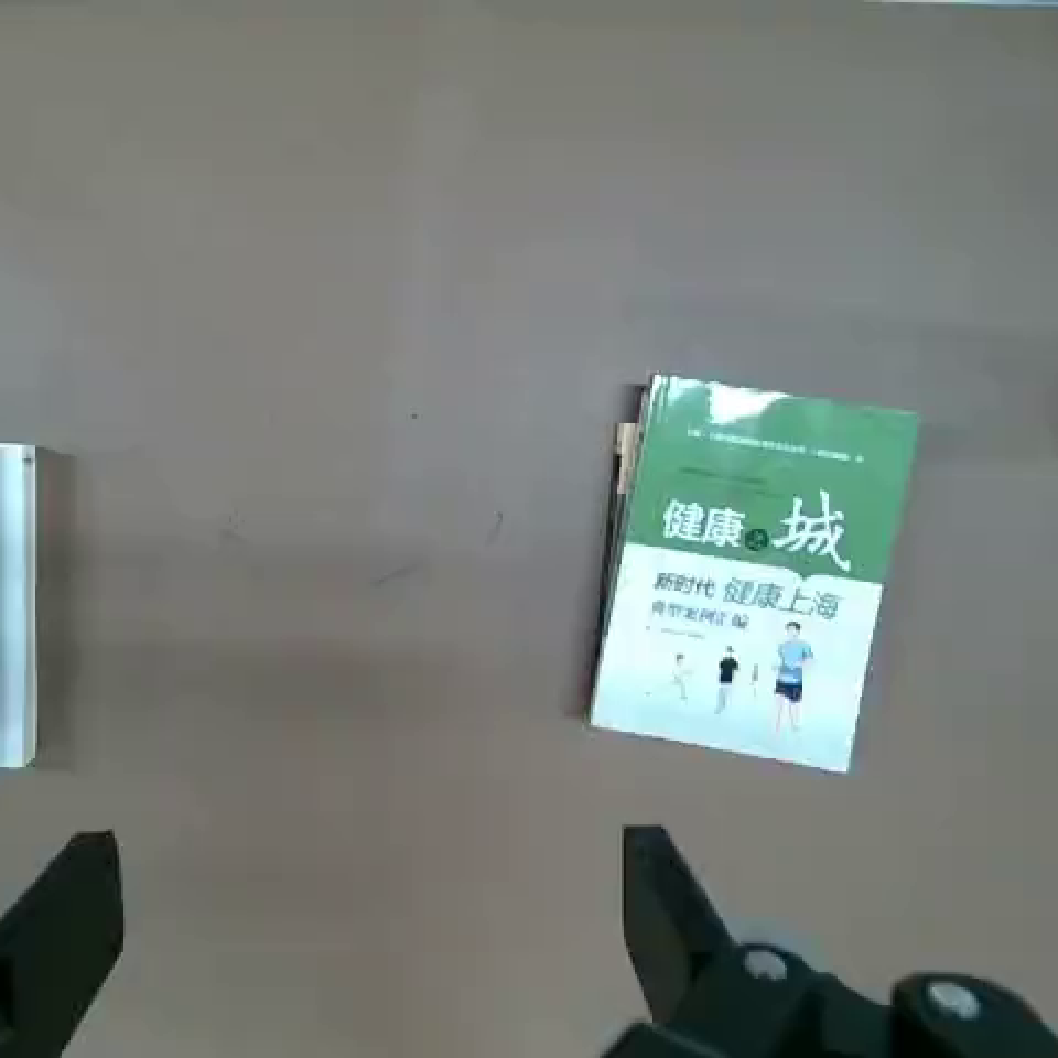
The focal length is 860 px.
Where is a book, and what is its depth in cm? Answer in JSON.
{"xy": [763, 508], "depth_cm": 56.6}
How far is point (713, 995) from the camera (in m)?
0.089
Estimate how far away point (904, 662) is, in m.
0.603
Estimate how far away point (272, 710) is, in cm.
63.6
